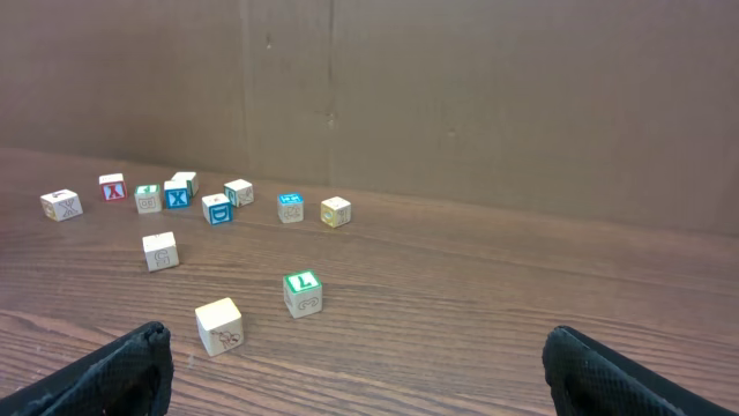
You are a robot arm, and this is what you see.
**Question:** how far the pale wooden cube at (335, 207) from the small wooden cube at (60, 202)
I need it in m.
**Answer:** 0.355 m.

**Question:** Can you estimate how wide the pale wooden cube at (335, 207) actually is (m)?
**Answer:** 0.040 m.

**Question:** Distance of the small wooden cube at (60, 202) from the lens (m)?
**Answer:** 0.480 m.

